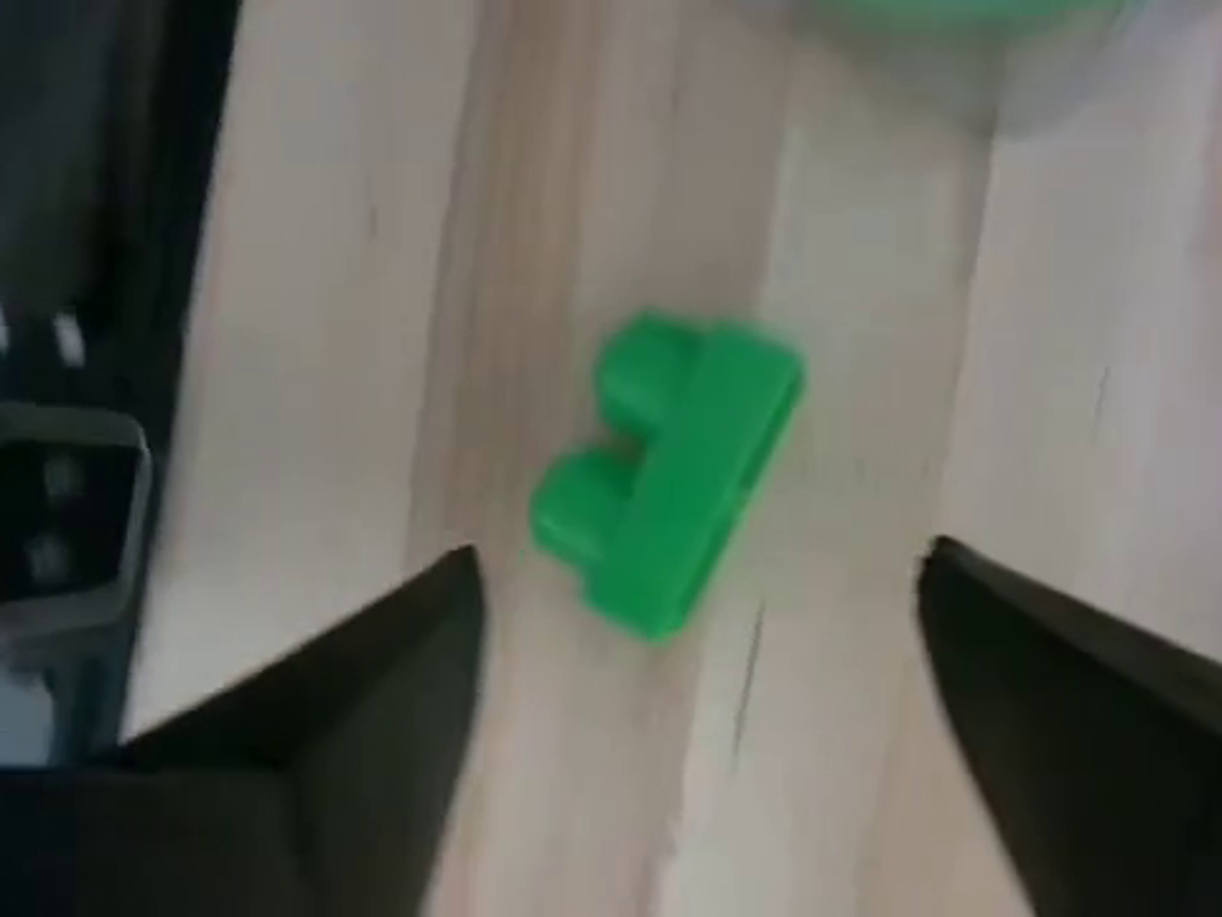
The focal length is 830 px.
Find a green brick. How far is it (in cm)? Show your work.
Location: (665, 472)
Edge pixels: (586, 605), (727, 322)
Apparent size = √((727 - 586)² + (605 - 322)²) = 316 px
Actual size ≈ 6.6 cm
Depth = focal length × actual size / apparent size = 830 × 6.6 / 316 = 17.3 cm
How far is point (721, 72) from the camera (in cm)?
19.2
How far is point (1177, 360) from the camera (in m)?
0.178
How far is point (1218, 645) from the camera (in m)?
0.177
